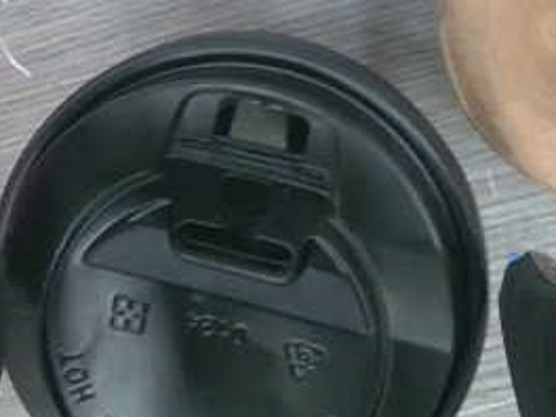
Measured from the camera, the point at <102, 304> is 15.7 centimetres away.
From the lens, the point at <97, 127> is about 15.1 centimetres away.
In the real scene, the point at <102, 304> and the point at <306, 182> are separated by 4.2 centimetres, point to point.
